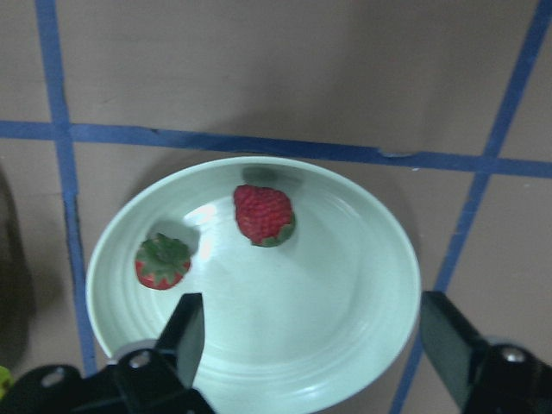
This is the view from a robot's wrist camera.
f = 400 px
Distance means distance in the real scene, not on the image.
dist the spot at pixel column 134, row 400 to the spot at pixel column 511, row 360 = 8.8 cm
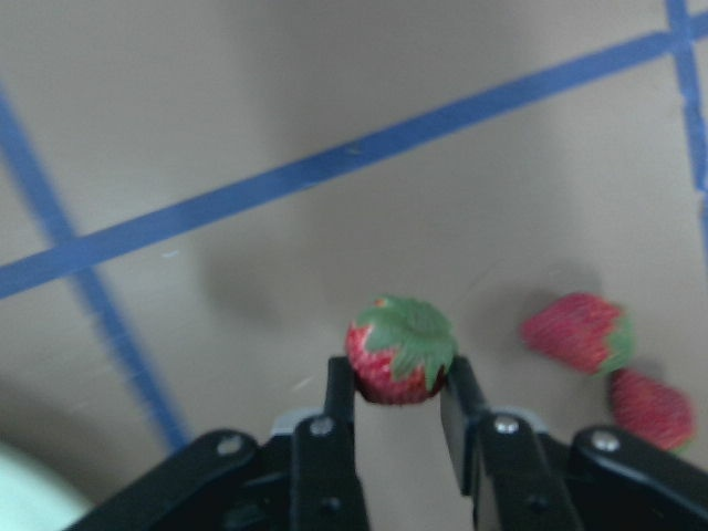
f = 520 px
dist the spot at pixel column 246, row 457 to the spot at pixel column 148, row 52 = 11.7 cm
